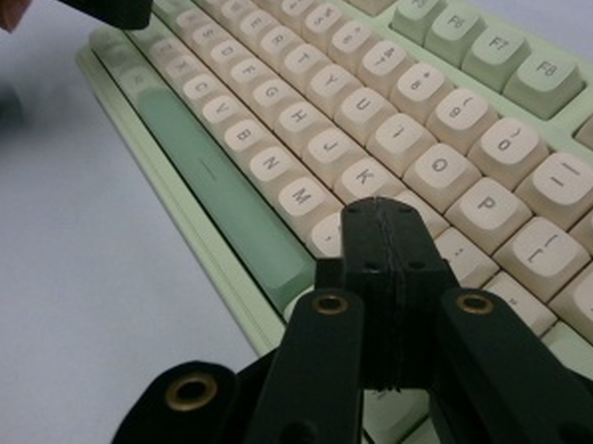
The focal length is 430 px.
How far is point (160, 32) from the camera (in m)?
0.21
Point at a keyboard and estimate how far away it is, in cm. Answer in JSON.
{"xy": [315, 88], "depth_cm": 16.4}
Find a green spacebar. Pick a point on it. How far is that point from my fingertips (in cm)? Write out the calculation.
Where the fingertips would meet: at (371, 230), depth ≈ 11.2 cm
Green spacebar: at (275, 257), depth ≈ 13.2 cm
Forward = object depth − fingertip depth = 13.2 − 11.2 = 2.0 cm
Right of the fingertips ≈ -2.8 cm
Down from the fingertips ≈ 1.0 cm
Straight-line distance = √(forward² + right² + down²) = √(2.0² + (-2.8)² + 1.0²) = 3.6 cm
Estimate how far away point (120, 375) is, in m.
0.15
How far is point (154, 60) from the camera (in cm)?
19.9
